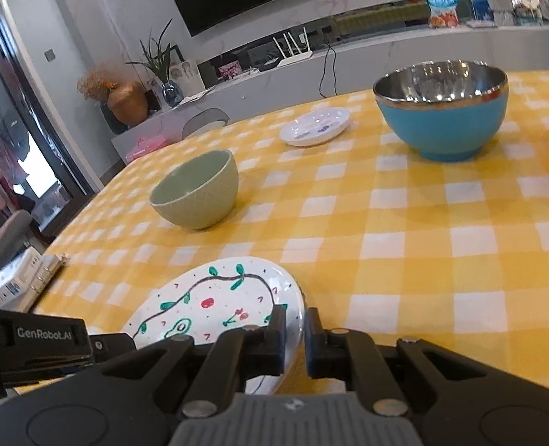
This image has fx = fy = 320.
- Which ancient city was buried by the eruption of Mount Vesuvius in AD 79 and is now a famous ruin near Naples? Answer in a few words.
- Pompeii
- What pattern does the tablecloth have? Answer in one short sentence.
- The tablecloth has a yellow and white checked pattern.
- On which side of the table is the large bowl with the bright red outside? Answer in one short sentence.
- The large bowl on the right side of the table is blue on the outside, not red.
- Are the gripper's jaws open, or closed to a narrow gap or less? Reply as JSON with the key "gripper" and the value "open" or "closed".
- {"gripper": "closed"}
- How far is point (69,55) beyond point (497,108) as seen from the camera?
- 188.4 cm
- How far away from the viewer does the long counter seen at (388,42) sit?
- 131.3 cm
- Going by depth from the camera, is point (350,260) the nearer one relative to point (490,307)?
- no
